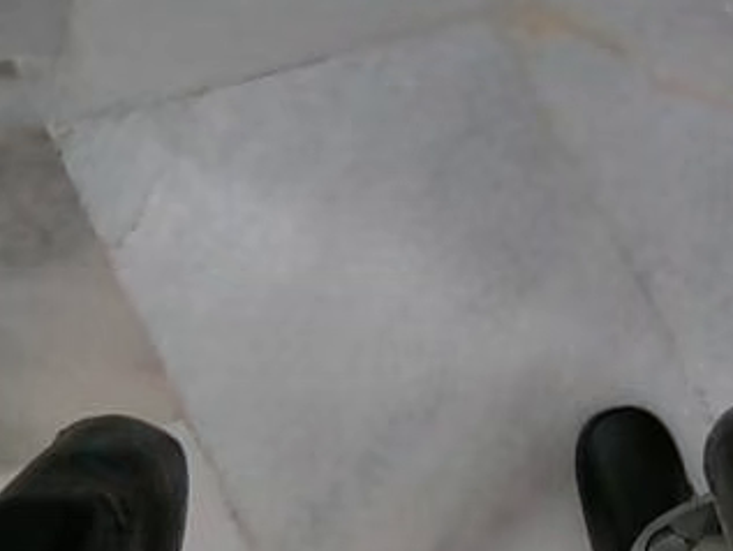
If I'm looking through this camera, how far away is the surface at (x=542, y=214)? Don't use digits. sixty-four centimetres
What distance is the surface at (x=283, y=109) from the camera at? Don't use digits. sixty-eight centimetres
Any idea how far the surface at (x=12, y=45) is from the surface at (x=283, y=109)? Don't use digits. twenty-one centimetres
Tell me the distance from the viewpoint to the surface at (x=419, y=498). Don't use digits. sixty-four centimetres
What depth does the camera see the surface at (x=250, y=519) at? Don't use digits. sixty-five centimetres
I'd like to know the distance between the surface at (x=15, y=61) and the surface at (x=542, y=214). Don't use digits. forty centimetres
